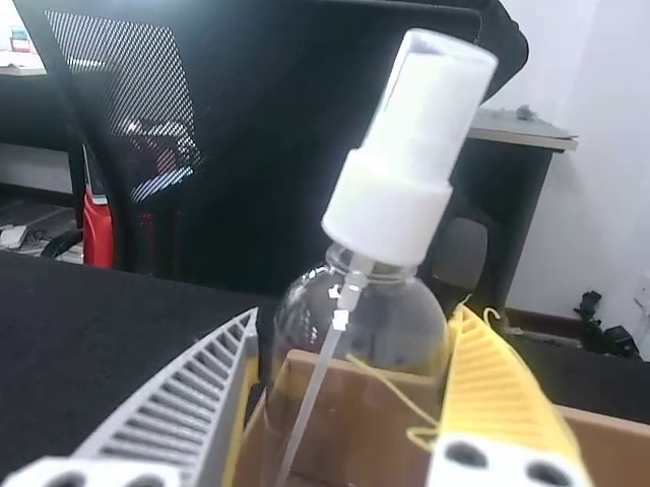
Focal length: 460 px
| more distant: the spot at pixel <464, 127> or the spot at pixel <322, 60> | spot at pixel <322, 60> |
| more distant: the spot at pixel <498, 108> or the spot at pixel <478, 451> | spot at pixel <498, 108> |
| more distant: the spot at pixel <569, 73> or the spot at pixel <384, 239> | spot at pixel <569, 73> |
